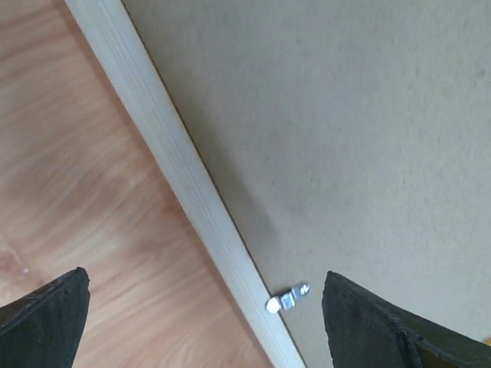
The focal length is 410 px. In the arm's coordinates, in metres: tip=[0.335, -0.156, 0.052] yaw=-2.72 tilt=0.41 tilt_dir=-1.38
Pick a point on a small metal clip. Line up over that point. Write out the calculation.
Small metal clip: pixel (282, 302)
Spot straight below the gripper: (195, 227)
Gap right in the picture ≈ 0.046 m
Gap up in the picture ≈ -0.047 m
Picture right, in the arm's axes = (cos(yaw), sin(yaw)) = (cos(-2.72), sin(-2.72)) = (-0.912, -0.409)
Picture up, in the arm's axes = (-sin(yaw), cos(yaw)) = (0.409, -0.912)
Move = gap right · picture right + gap up · picture up = 0.046 · (-0.912, -0.409) + (-0.047) · (0.409, -0.912) = (-0.061, 0.024) m
Goal = tip + move = (0.335, -0.156) + (-0.061, 0.024) = (0.274, -0.132) m
Distance to move = √((-0.061)² + 0.024²) = 0.066 m
Lined up already (within 0.02 m)? 0.066 ≥ 0.02, so no
